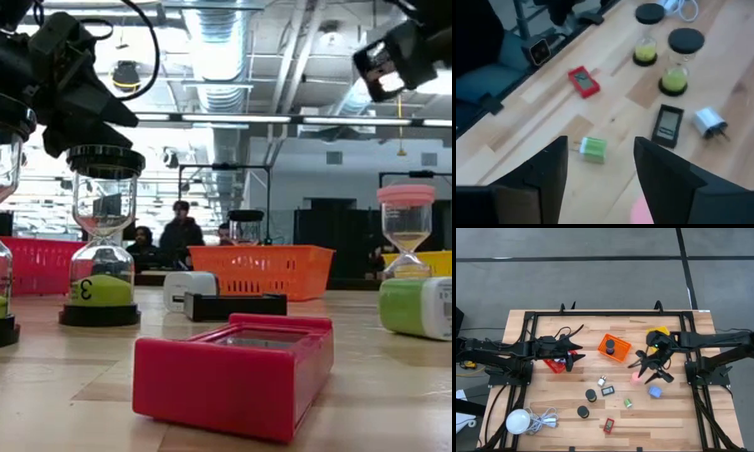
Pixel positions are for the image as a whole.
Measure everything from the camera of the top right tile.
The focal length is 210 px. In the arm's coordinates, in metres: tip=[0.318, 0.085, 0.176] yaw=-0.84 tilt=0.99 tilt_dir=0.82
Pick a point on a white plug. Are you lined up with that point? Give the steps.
White plug: at (710, 121)
Spot straight below the gripper: (610, 212)
Offset right in the picture ≈ 0.144 m
Offset up in the picture ≈ 0.103 m
Picture right, in the arm's axes = (cos(yaw), sin(yaw)) = (cos(-0.84), sin(-0.84)) = (0.667, -0.745)
Picture up, in the arm's axes = (-sin(yaw), cos(yaw)) = (0.745, 0.667)
Move = offset right × picture right + offset up × picture up = 0.144 × (0.667, -0.745) + 0.103 × (0.745, 0.667) = (0.173, -0.039) m
Target = tip + move = (0.318, 0.085) + (0.173, -0.039) = (0.491, 0.046) m
Length of the move = √(0.173² + (-0.039)²) = 0.177 m
Lined up (within 0.02 m)? 0.177 ≥ 0.02, so no
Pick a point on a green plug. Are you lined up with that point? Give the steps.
Green plug: at (593, 149)
Spot straight below the gripper: (610, 212)
Offset right in the picture ≈ -0.015 m
Offset up in the picture ≈ 0.074 m
Picture right, in the arm's axes = (cos(yaw), sin(yaw)) = (cos(-0.84), sin(-0.84)) = (0.667, -0.745)
Picture up, in the arm's axes = (-sin(yaw), cos(yaw)) = (0.745, 0.667)
Move = offset right × picture right + offset up × picture up = -0.015 × (0.667, -0.745) + 0.074 × (0.745, 0.667) = (0.045, 0.061) m
Target = tip + move = (0.318, 0.085) + (0.045, 0.061) = (0.363, 0.146) m
Length of the move = √(0.045² + 0.061²) = 0.076 m
Lined up (within 0.02 m)? 0.076 ≥ 0.02, so no
